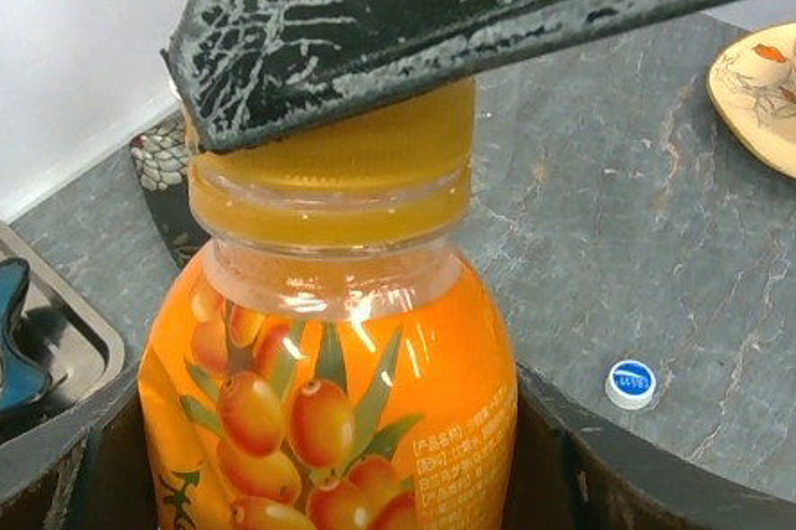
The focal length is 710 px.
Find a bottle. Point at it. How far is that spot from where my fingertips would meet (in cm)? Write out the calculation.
Where the fingertips would meet: pixel (333, 370), depth ≈ 14.9 cm
Bottle: pixel (327, 369), depth ≈ 9.0 cm
Ahead = object depth - fingertip depth = 9.0 - 14.9 = -5.9 cm
Right of the fingertips ≈ 0.0 cm
Down from the fingertips ≈ -0.8 cm
Total distance = √(ahead² + right² + down²) = √((-5.9)² + 0.0² + (-0.8)²) = 6.0 cm
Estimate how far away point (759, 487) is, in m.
0.431
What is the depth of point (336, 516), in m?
0.092
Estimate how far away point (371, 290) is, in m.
0.095
